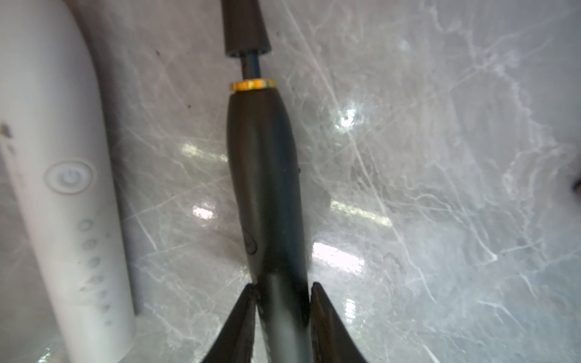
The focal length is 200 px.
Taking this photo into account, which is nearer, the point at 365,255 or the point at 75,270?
the point at 75,270

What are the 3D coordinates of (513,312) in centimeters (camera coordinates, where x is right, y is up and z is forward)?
(13.3, -7.3, 11.8)

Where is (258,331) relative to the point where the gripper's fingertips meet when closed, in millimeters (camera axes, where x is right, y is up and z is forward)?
(-15, -33, 22)

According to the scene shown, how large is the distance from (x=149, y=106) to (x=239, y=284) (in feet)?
0.280

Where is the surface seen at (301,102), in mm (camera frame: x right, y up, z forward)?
(6, 26, 76)

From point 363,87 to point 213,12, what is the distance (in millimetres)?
56

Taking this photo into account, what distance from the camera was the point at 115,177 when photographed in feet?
0.273

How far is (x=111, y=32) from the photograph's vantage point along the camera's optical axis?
0.066 m

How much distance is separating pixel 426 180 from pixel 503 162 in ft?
0.106

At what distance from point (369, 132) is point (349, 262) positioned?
6.1 cm

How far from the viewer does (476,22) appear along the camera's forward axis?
69 mm

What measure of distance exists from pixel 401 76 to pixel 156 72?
3.42 inches

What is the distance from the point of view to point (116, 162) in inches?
3.19

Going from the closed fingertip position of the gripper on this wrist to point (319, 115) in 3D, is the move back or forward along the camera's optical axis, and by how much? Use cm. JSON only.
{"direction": "back", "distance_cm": 1.8}

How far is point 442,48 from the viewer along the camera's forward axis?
7.1 cm

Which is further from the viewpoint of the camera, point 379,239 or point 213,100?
point 379,239

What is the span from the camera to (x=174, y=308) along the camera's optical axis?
0.110 m

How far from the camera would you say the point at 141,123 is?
0.250 feet

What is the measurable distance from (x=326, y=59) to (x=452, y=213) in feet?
0.284

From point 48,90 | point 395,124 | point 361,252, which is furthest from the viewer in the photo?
point 361,252

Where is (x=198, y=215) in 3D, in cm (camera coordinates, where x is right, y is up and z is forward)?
(-3.8, -1.5, 9.0)

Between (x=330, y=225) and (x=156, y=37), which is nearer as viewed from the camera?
(x=156, y=37)

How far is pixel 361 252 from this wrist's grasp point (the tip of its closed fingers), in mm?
42

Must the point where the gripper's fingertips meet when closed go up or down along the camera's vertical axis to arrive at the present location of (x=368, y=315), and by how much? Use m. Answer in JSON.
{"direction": "down", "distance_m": 0.023}

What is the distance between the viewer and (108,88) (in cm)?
7.2

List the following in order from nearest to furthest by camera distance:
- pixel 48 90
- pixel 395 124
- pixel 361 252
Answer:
pixel 48 90, pixel 395 124, pixel 361 252

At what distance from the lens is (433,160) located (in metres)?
0.085
